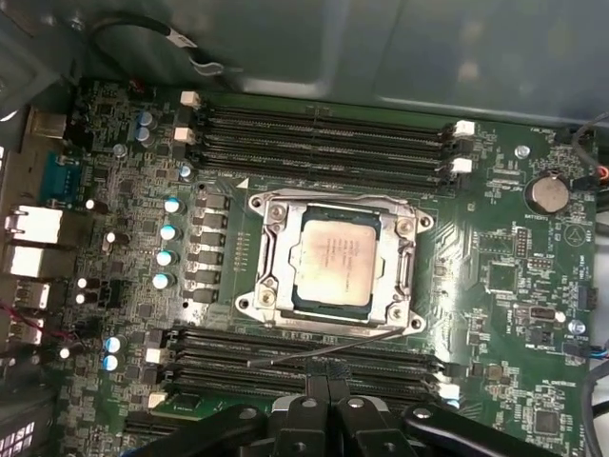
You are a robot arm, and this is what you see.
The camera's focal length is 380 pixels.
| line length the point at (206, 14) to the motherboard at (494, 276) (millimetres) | 196 |
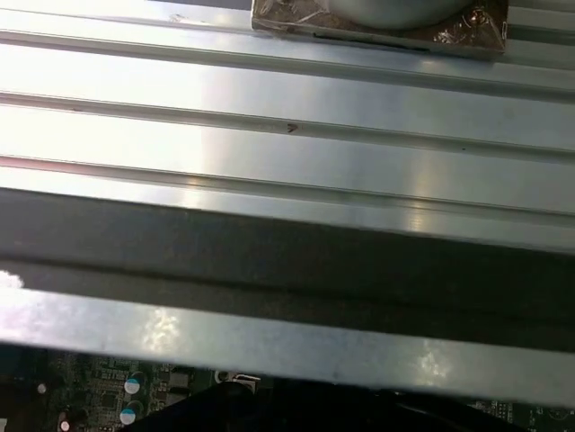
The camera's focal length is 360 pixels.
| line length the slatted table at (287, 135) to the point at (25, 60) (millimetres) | 169 |
